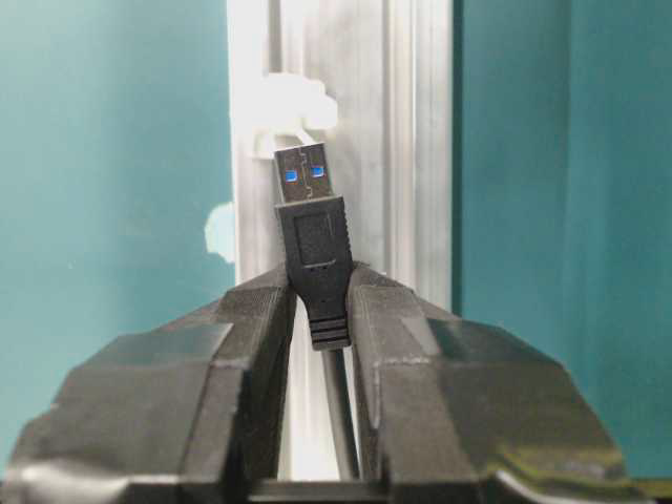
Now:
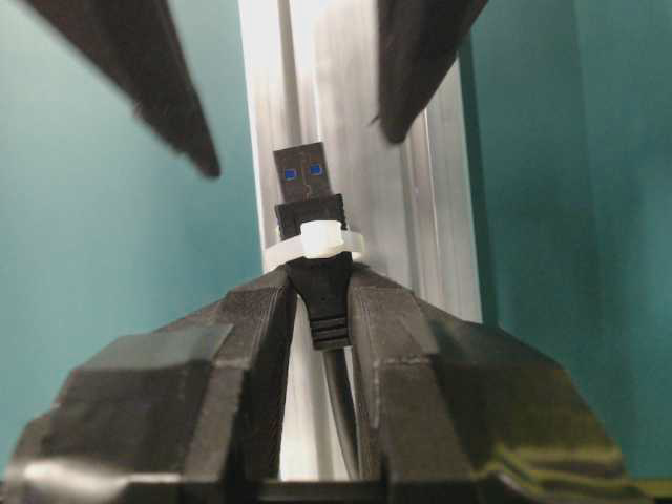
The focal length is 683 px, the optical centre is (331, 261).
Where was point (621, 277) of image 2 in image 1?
[587, 184]
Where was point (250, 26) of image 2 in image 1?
out of view
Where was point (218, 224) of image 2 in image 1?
[182, 92]
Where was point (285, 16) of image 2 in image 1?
out of view
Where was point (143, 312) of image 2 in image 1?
[95, 179]
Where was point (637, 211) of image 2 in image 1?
[612, 119]
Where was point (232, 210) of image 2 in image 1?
[198, 78]
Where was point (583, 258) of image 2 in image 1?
[553, 162]
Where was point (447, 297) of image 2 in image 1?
[416, 188]
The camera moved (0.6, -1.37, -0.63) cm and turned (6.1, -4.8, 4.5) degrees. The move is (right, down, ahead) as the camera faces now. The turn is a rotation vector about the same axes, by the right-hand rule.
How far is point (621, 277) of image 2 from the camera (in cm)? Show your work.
Same point in image 1: (587, 184)
Lens distortion: small
Without the rotation = (587, 184) rotated by (-6.1, 4.8, -4.5) degrees = (648, 233)
Shift in y = 233 - 277 = -44 px
Pixels from centre = 233 - 261 = -28 px
Depth = (focal length × move down - pixels from centre × move ahead) / shift = (683 × (-1.37) - (-28) × (-0.63)) / (-44) = (-935.71 - 17.64) / (-44) = -953.35 / (-44) = 21.7 cm
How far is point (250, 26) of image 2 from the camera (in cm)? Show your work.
Same point in image 1: out of view, so can't triangulate
Depth ≈ 21.3 cm
